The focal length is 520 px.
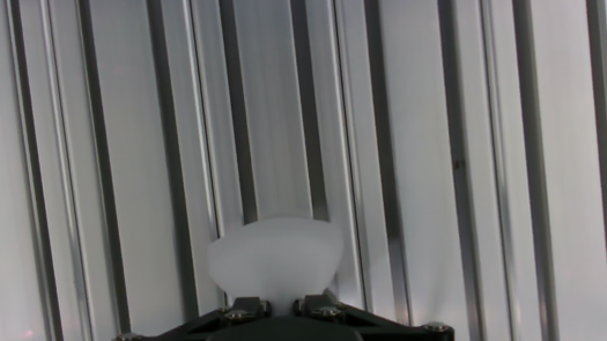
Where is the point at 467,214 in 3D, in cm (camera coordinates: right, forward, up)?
(9.1, 29.2, -2.4)

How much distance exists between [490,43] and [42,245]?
0.899 feet

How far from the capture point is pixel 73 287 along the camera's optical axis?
29.5cm

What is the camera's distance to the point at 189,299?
295mm

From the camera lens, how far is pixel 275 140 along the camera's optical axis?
291mm

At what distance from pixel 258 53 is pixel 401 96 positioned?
3.25 inches

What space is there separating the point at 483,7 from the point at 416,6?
3.6 centimetres

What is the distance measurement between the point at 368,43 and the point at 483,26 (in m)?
0.063

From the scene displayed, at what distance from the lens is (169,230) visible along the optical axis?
29.3 centimetres

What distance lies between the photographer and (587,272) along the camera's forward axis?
0.294 metres

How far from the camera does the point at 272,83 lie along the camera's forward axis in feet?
0.949

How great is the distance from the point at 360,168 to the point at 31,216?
0.617 feet

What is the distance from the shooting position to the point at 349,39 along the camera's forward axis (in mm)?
288

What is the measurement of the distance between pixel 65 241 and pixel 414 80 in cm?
21.6

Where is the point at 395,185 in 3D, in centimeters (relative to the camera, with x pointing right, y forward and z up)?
(5.1, 29.2, -0.8)

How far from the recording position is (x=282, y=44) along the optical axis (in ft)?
0.945

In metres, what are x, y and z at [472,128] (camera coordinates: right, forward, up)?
(0.092, 0.290, 0.023)

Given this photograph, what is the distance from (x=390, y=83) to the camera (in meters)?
0.289
